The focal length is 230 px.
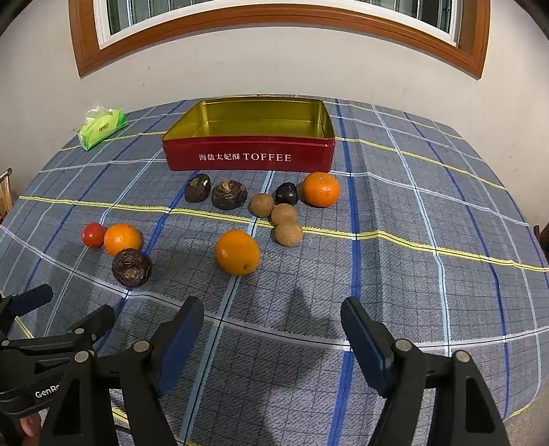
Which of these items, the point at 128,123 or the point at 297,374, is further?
the point at 128,123

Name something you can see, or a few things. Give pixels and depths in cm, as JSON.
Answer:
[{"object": "empty red toffee tin", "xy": [250, 145], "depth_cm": 26.8}, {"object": "tangerine", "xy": [321, 189], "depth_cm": 23.0}, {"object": "green tissue pack", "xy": [102, 126], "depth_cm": 41.3}, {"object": "small dark fruit", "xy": [287, 194], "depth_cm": 23.6}]

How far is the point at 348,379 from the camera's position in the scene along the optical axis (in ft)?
0.426

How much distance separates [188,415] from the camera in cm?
10.9

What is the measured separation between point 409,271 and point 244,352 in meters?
0.169

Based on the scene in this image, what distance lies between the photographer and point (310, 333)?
157 mm

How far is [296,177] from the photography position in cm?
28.4

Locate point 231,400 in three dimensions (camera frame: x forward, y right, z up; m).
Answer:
(0.121, -0.031, -0.124)

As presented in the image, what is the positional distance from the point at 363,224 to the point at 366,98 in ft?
1.973

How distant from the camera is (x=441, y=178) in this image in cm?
30.4

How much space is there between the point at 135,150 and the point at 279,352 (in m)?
0.422

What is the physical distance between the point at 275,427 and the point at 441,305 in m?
0.181

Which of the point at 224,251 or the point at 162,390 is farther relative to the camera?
the point at 224,251

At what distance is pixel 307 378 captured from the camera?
0.437ft

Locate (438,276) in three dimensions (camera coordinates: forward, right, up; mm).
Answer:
(184, 169, -51)

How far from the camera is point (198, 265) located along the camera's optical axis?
19.6cm

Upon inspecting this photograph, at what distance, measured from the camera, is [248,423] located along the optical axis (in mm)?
109

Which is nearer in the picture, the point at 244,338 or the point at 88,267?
the point at 244,338
